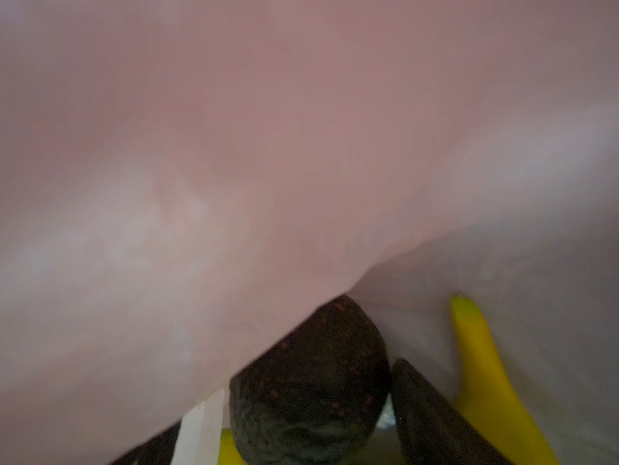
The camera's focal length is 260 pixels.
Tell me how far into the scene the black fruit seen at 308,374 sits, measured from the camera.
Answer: 3.1 inches
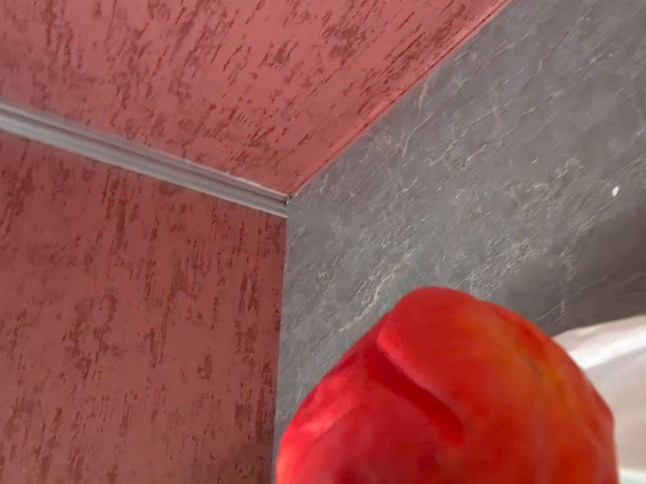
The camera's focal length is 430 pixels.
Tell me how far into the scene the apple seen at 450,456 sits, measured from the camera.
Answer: 2.3 inches
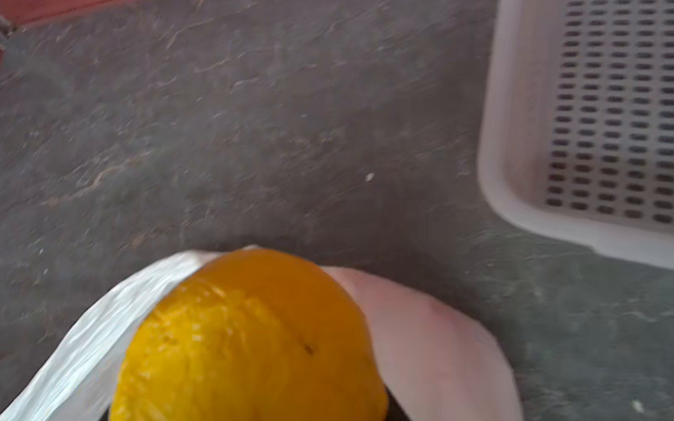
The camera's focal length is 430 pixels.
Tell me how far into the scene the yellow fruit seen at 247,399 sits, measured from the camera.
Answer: 2.8 inches
